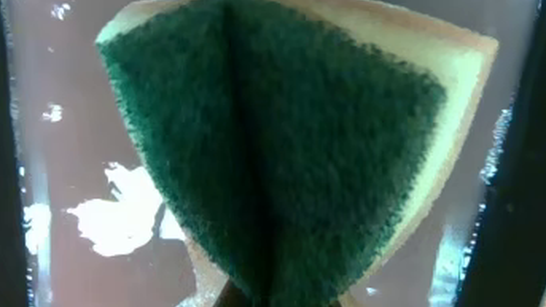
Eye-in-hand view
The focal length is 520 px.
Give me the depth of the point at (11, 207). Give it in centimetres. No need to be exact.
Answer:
19 cm.
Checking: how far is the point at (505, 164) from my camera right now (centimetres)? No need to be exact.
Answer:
19 cm.
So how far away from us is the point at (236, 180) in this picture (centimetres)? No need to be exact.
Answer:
7 cm.
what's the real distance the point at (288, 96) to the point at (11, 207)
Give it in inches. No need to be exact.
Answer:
6 in.
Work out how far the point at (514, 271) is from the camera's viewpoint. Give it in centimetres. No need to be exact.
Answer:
18 cm.
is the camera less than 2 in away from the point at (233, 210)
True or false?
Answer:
False.
